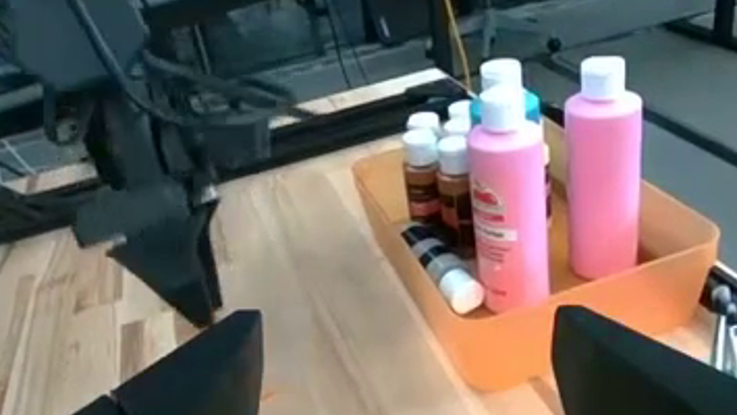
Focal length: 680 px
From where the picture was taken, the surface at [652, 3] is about 3.696 m away.
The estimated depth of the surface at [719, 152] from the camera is 2.319 m.
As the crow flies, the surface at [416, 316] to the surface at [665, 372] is 0.433 m.
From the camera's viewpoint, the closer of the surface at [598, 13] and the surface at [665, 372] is the surface at [665, 372].
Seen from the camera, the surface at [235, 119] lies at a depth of 0.416 m.
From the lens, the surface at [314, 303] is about 0.541 m away.
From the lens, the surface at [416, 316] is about 0.508 m away.
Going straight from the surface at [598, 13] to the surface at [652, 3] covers 0.295 m.
